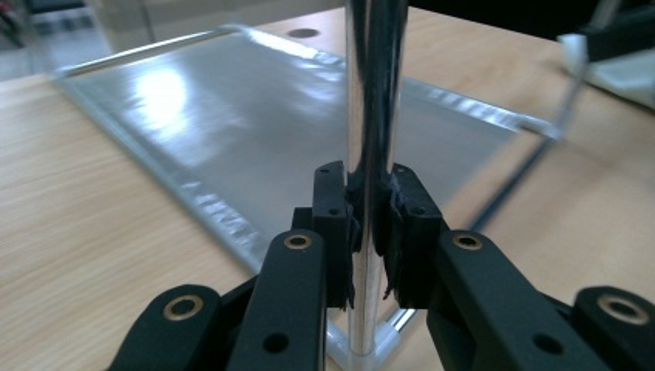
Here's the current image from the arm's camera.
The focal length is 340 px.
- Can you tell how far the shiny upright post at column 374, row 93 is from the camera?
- About 7.2cm
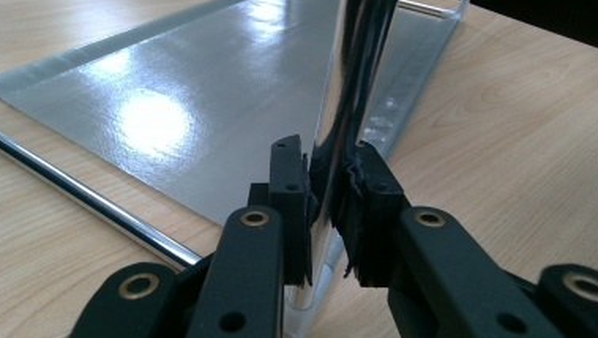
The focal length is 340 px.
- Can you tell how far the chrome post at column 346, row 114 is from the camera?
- About 8.3cm
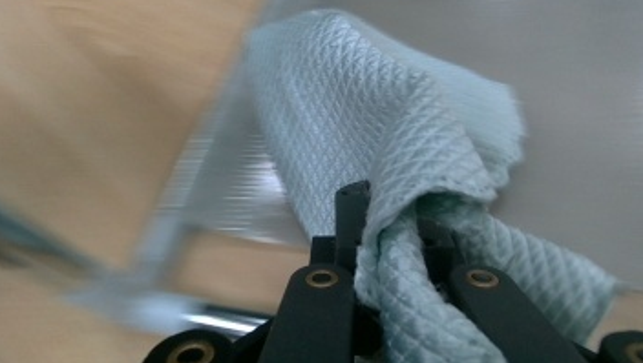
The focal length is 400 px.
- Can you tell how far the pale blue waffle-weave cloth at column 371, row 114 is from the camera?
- About 10.1cm
